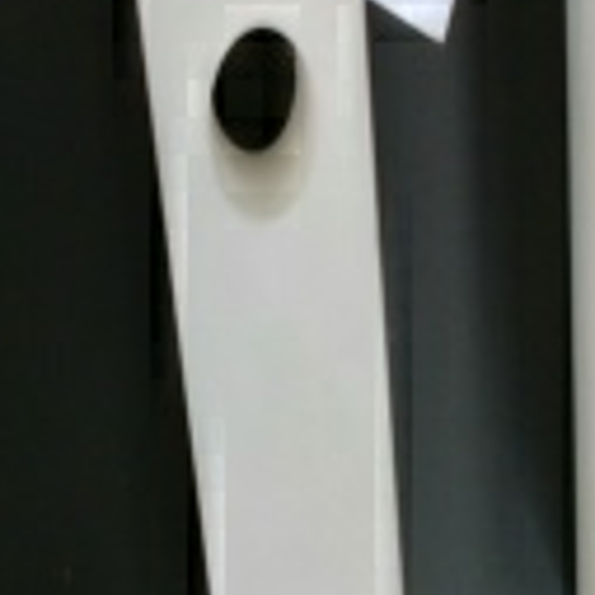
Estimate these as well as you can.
How far apart are the white slat at (288, 466) and the point at (166, 86) in real space, point to point, in centimeters?
Answer:
3.7
Tell me how far into the scene the white slat at (288, 466) sits, measured from the camera. Give it in centimeters.
Answer:
11.4
Not the pixel distance, the real one: how far is the point at (63, 269) from the point at (484, 325), in centimeters?
Answer:
8.1
Depth estimate for the point at (11, 573), please. Give it in centimeters.
Answer:
14.5
Please report the distance between the lens and the point at (288, 349). Give it in centimeters.
Answer:
11.1
Can you estimate how far the point at (11, 573) is from the point at (96, 292), in centimeters?
Answer:
3.8
Looking from the camera, how much further away is the point at (96, 292) than the point at (166, 86), in centimeters?
Answer:
3.4
